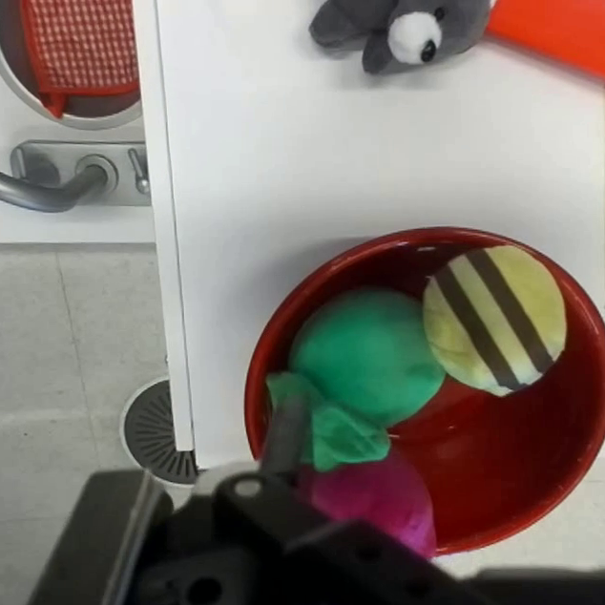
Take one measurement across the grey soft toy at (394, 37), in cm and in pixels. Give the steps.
True size ≈ 6.5 cm
Edge pixels: (312, 37), (481, 37)
Size in the image = 481 - 312 = 169 px
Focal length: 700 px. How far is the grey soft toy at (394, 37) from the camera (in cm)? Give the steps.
Distance from the camera = focal length · true size / size in the image = 700 · 6.5 / 169 = 26.9 cm
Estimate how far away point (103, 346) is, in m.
1.177
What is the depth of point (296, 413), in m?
0.142
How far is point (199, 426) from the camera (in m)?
0.349
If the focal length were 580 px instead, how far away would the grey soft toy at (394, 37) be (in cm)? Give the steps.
Distance from the camera = focal length · true size / size in the image = 580 · 6.5 / 169 = 22.3 cm
